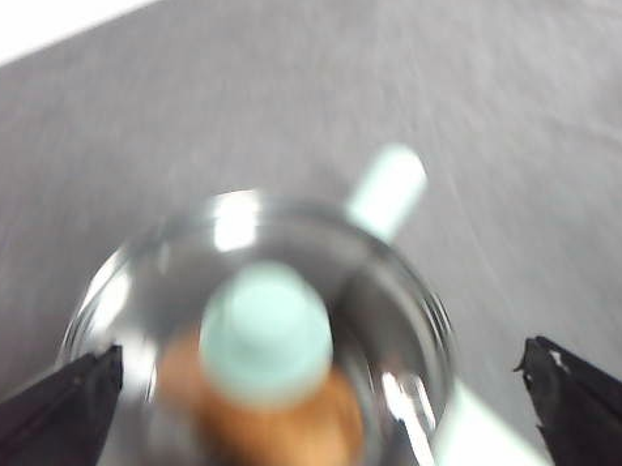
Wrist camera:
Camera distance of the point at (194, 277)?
The camera is 25.8 cm from the point at (194, 277).
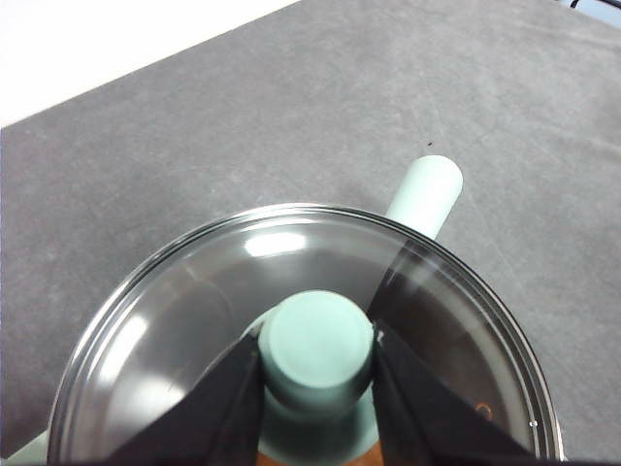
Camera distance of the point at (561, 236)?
The camera is 37.1 cm from the point at (561, 236).
